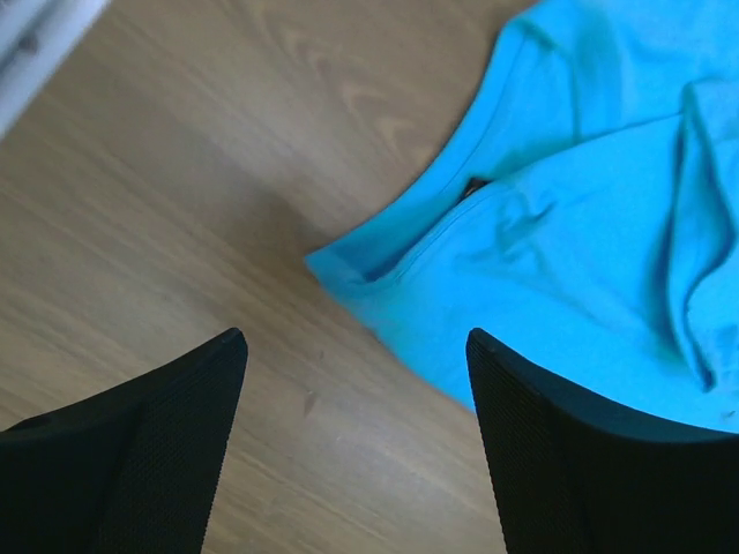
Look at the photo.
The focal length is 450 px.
(1) Which one is closer up, point (118, 315) or point (610, 428)? Answer in JSON.
Solution: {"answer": "point (610, 428)"}
(2) What distance separates point (92, 207) from the camera (cm)? A rough figure will do. Answer in JSON.
Solution: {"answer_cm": 19}
(3) Find the depth of point (195, 380). Report lengths in cm. A rough figure will do. Answer in JSON.
Solution: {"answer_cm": 11}
(4) I want the one farther from the camera, point (113, 514) or point (431, 309). Answer in JSON.
Solution: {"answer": "point (431, 309)"}
(5) What's the range from the camera to point (304, 476) (cm)? A rough figure will do. Answer in JSON.
Solution: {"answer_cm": 23}
(6) Compute the norm of the vector from point (92, 207) to point (113, 514). Report lengths in cm. A rough figure will do. Answer in JSON.
Solution: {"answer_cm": 16}
